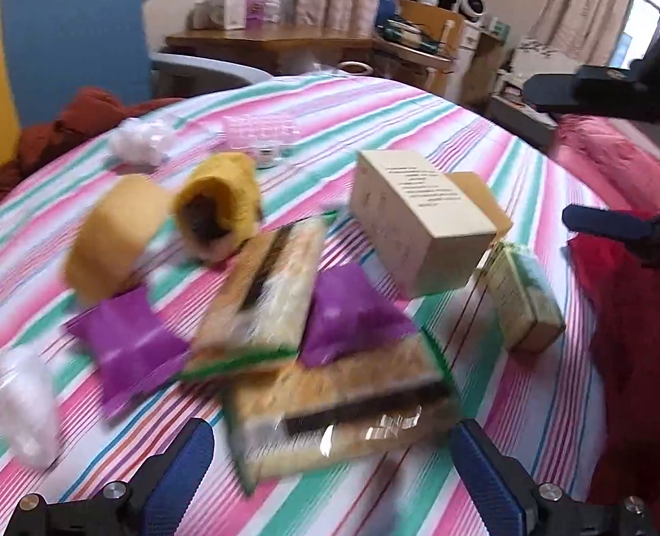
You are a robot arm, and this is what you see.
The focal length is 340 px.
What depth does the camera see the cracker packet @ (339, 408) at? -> 5.0 inches
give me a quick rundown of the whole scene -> A round table with a pink, green and white striped cover holds a loose group of small items, including two purple packets, two clear packages with tan contents, a pale box with printed text and a yellow rolled object. Dark gripper parts show at the bottom and right edges. Behind the table is a cluttered room with a wooden desk, a blue panel and curtains.
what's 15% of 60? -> 9
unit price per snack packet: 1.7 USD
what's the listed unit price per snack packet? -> The listed unit price is 1.7 USD per packet.
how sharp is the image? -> Soft, with noticeable blur
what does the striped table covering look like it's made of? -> It looks like fabric, probably a cloth tablecloth.
